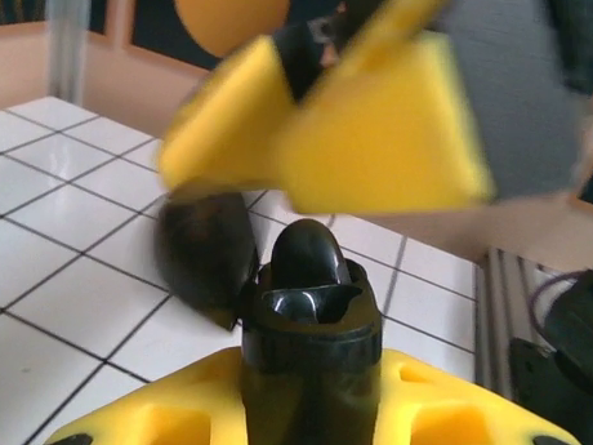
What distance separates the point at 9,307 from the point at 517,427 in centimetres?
45.2

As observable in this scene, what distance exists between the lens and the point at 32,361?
39.0 cm

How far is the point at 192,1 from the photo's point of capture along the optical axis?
0.731 m

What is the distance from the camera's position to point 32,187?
578 millimetres

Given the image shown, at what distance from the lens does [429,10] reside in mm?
99

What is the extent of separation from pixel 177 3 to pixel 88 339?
528 millimetres

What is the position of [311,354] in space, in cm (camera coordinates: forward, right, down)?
(6.5, 0.2, 1.6)

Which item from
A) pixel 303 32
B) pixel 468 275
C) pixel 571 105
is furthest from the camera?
pixel 468 275

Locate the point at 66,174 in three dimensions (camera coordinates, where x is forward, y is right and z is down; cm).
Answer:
(62.0, -28.2, -5.9)

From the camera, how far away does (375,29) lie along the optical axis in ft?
0.354

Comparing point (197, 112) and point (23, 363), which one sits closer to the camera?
point (197, 112)

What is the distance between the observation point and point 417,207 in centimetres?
9.7

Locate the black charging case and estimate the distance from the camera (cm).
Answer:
(311, 385), 6.6 cm

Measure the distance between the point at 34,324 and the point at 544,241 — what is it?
0.651 meters

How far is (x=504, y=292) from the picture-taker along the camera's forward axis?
65.3 cm

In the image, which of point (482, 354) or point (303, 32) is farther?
point (482, 354)

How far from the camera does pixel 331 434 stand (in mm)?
68
